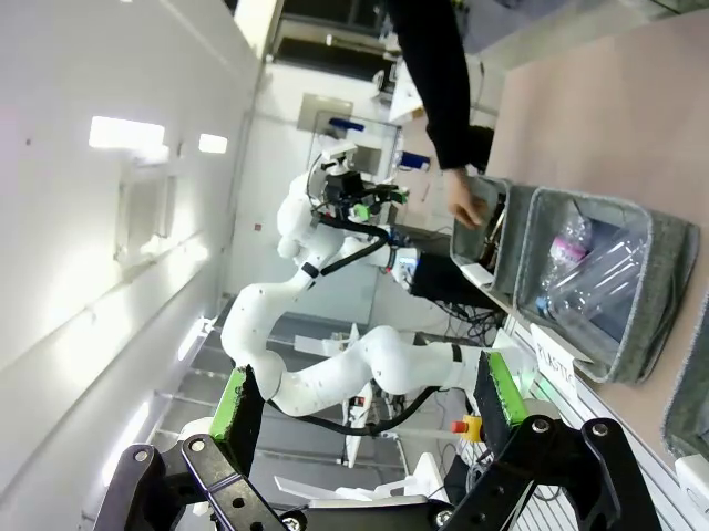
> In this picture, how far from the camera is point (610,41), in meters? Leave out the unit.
0.542
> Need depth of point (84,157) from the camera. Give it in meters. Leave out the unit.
1.769
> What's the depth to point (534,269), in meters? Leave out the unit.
0.653
